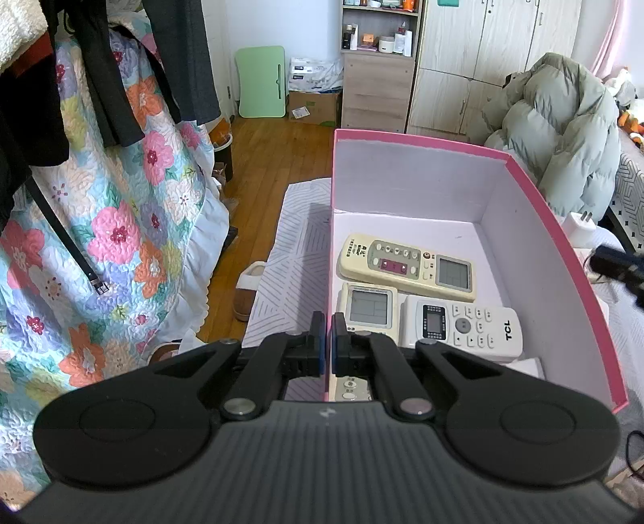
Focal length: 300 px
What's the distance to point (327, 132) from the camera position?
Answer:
204.0 cm
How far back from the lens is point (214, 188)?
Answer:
110.9 cm
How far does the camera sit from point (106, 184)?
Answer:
51.0 cm
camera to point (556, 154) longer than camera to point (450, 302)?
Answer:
yes
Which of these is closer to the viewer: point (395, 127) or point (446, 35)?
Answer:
point (446, 35)
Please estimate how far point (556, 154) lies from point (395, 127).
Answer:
136.9 cm
